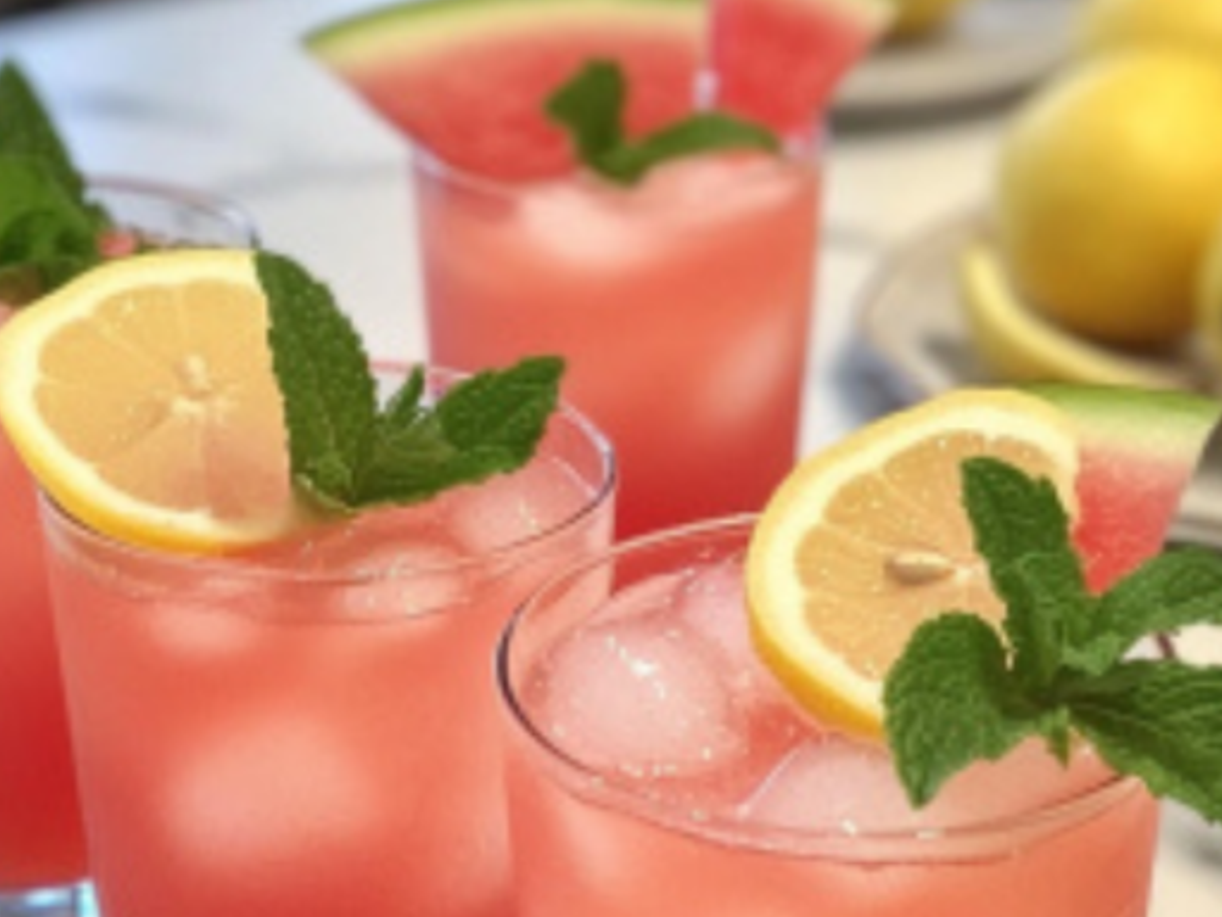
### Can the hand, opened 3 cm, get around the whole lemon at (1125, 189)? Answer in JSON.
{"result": false}

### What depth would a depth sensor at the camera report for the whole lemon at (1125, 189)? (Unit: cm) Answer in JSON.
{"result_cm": 98.1}

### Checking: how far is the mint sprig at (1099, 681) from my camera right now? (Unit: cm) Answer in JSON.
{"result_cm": 62.7}

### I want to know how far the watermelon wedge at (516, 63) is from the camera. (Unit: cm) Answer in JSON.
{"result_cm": 87.2}

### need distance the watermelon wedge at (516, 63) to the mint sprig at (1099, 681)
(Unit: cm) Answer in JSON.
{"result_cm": 27.5}

